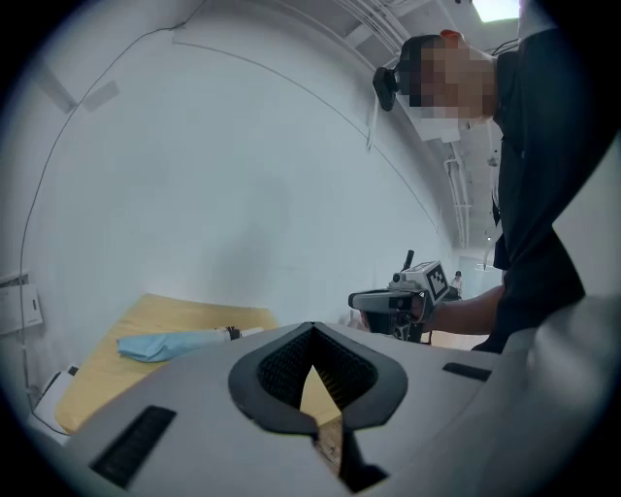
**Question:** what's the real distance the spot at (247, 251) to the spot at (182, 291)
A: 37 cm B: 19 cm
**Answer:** A

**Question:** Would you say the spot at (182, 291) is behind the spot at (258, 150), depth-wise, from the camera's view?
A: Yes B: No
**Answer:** B

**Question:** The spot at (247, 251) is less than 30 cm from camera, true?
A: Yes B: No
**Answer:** B

